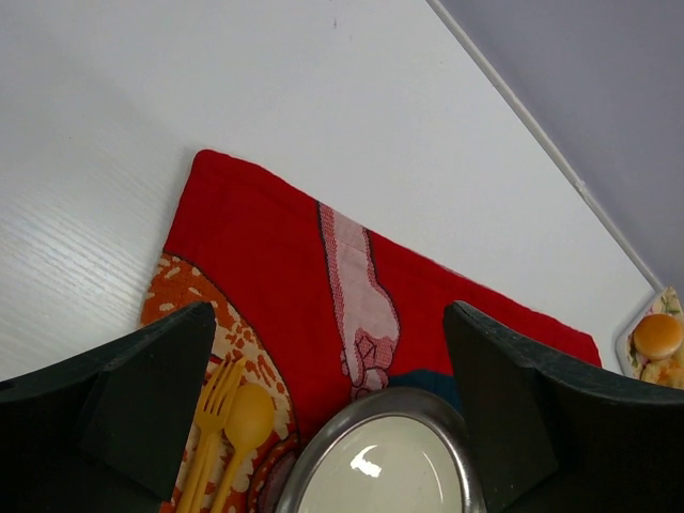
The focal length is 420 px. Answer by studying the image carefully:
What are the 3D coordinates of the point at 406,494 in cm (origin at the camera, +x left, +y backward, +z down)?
(-5.3, -35.7, 20.0)

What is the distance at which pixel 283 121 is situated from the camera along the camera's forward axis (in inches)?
14.13

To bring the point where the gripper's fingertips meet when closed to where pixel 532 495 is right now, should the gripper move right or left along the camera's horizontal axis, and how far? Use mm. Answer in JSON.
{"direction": "right", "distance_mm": 44}

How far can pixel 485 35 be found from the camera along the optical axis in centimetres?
52.6

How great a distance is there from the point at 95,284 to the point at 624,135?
0.629m

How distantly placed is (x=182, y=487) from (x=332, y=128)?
12.21 inches

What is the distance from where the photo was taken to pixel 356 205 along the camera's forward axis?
386 millimetres

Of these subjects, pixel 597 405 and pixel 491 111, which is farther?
pixel 491 111

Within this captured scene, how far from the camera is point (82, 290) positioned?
26.2 cm

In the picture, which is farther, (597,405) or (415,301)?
(415,301)

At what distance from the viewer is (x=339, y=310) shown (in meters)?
0.357

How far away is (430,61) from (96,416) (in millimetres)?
493

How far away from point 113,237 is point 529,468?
0.277m

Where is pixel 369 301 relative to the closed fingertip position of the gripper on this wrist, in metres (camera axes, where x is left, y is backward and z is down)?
(-0.027, -0.225, 0.019)

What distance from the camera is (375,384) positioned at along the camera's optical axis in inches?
14.34

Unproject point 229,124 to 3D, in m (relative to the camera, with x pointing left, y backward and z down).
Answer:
(0.092, -0.332, -0.110)

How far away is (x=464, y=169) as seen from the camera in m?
0.476

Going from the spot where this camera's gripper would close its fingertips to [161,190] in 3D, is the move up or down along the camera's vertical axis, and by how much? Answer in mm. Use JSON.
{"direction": "up", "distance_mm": 67}

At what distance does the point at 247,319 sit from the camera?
0.312 m

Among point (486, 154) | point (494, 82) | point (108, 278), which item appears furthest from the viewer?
point (494, 82)

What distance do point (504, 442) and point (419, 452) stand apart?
301 millimetres

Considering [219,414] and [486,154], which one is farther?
[486,154]

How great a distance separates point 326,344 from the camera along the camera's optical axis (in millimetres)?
347

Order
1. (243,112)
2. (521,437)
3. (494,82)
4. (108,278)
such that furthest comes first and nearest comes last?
(494,82), (243,112), (108,278), (521,437)

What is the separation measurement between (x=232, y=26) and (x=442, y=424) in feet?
1.280

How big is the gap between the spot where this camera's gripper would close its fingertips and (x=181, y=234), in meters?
0.185

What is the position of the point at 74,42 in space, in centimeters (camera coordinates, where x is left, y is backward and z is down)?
(18.5, -28.2, -15.0)
